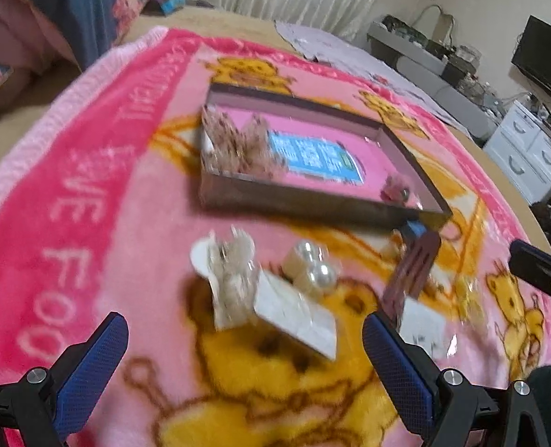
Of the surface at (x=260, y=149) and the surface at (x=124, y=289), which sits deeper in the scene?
The surface at (x=260, y=149)
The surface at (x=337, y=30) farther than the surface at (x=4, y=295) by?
About 2303 mm
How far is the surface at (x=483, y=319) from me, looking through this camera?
About 240 mm
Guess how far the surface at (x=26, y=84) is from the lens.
About 323 mm
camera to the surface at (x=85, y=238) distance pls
About 187 mm
